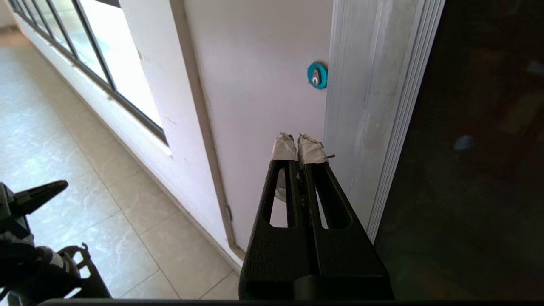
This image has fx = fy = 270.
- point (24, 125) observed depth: 246 centimetres
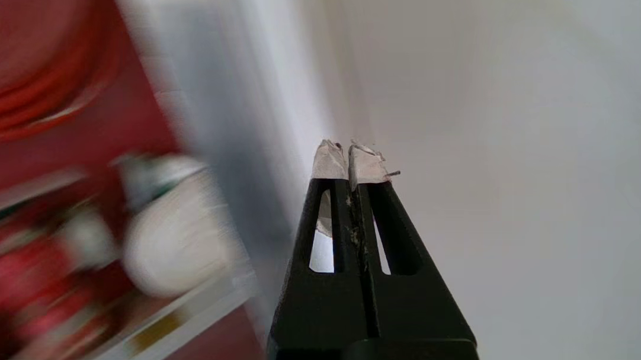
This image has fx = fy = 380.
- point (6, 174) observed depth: 62 centimetres
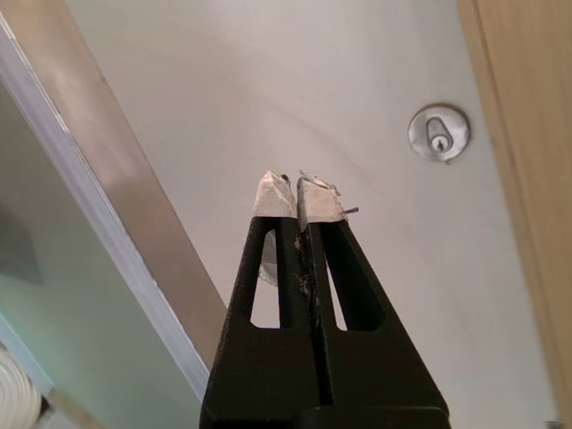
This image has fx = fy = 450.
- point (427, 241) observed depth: 42 centimetres
